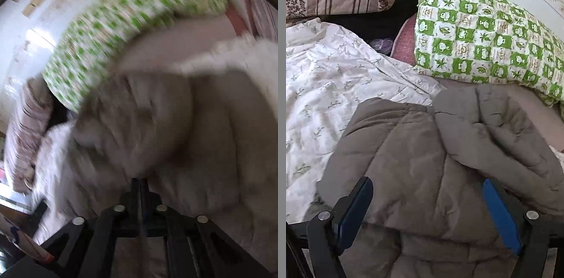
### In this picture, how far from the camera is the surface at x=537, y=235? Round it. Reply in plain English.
Around 6 centimeters.

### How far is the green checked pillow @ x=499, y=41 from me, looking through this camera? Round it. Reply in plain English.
34 centimeters from the camera.

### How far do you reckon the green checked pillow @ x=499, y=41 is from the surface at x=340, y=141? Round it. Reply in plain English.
Somewhere around 39 centimeters.

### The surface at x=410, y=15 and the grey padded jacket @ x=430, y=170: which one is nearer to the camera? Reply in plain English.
The grey padded jacket @ x=430, y=170.

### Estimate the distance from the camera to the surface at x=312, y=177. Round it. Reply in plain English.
About 18 centimeters.

